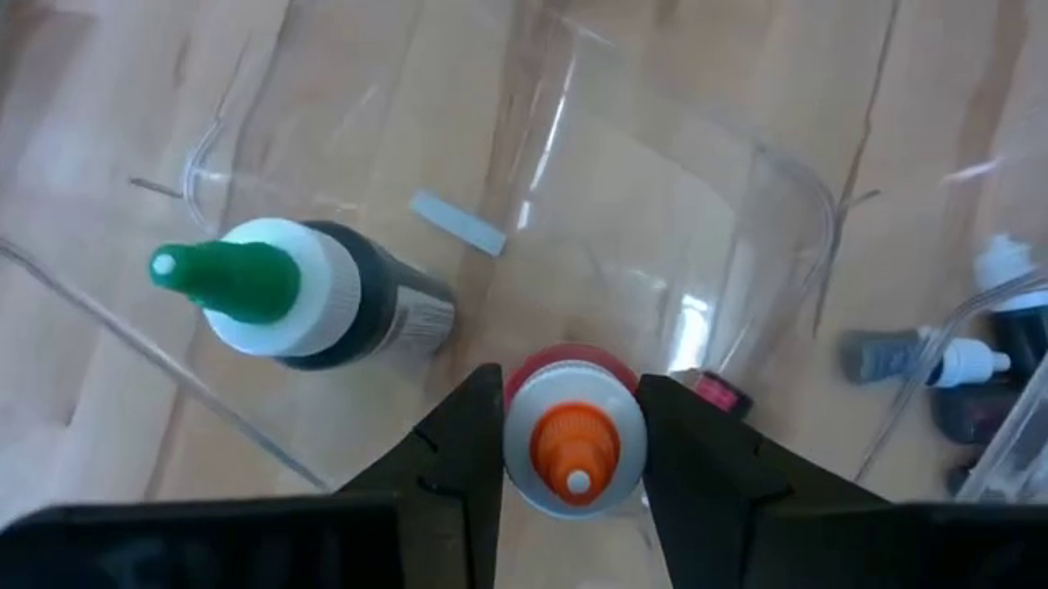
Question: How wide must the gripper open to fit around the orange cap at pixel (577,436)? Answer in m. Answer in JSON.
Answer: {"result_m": 0.015}

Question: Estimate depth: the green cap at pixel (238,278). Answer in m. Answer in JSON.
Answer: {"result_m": 0.083}

